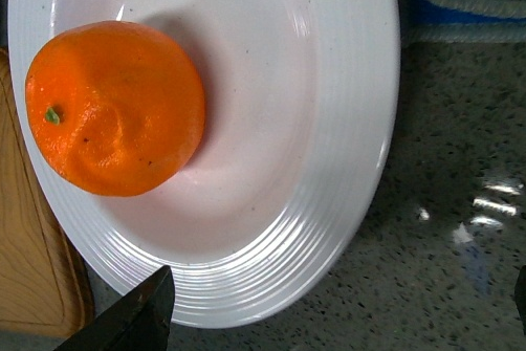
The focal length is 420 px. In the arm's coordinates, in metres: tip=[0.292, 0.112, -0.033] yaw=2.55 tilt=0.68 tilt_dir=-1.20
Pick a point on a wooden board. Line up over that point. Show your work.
Wooden board: at (27, 285)
Spot straight below the gripper: (424, 219)
Error right in the image ≈ -0.290 m
Error up in the image ≈ -0.091 m
Image right, in the arm's axes = (cos(yaw), sin(yaw)) = (cos(2.55), sin(2.55)) = (-0.830, 0.558)
Image up, in the arm's axes = (-sin(yaw), cos(yaw)) = (-0.558, -0.830)
Move = error right × image right + error up × image up = -0.290 × (-0.830, 0.558) + (-0.091) × (-0.558, -0.830) = (0.291, -0.086) m
Target = tip + move = (0.292, 0.112) + (0.291, -0.086) = (0.583, 0.026) m
Length of the move = √(0.291² + (-0.086)²) = 0.303 m
Lined up to begin with (within 0.02 m)? 0.303 ≥ 0.02, so no
